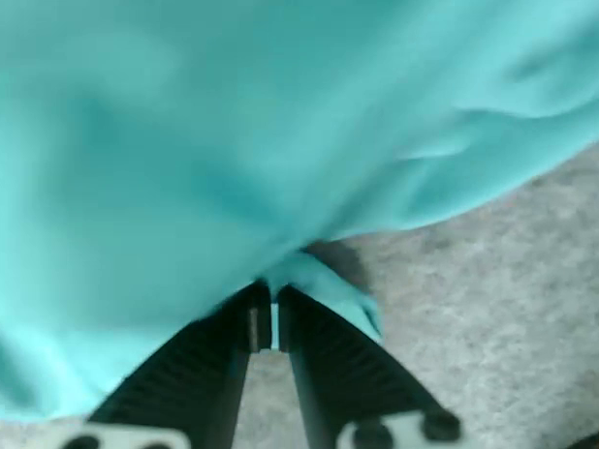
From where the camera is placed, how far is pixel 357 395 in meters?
0.09

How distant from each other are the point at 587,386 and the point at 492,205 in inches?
4.59

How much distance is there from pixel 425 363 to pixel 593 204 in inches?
3.28

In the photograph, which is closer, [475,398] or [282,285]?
[282,285]

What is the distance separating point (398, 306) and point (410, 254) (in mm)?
25

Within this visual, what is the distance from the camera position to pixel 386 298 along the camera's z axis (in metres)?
0.14

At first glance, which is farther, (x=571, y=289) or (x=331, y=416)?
(x=571, y=289)

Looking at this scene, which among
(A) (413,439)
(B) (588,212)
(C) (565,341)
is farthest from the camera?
(C) (565,341)

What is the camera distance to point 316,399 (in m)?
0.09

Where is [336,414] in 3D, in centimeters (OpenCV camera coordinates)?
(0.7, 3.6, 8.4)

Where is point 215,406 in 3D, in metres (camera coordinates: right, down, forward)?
(-0.016, 0.035, 0.086)

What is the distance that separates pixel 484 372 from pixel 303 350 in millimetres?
99

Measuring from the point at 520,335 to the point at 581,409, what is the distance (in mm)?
72

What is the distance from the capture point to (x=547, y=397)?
7.28 inches

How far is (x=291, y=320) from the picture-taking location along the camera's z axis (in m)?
0.12

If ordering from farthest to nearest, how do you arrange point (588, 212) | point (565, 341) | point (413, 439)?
point (565, 341) → point (588, 212) → point (413, 439)

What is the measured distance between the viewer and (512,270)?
130 millimetres

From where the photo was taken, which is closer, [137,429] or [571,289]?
[137,429]

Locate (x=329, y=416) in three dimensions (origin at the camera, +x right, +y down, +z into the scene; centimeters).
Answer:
(0.6, 3.6, 8.5)

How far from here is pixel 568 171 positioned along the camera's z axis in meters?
0.10

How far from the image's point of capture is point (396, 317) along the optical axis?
0.15m

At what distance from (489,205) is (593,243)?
3.5 centimetres

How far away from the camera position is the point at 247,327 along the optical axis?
0.387ft
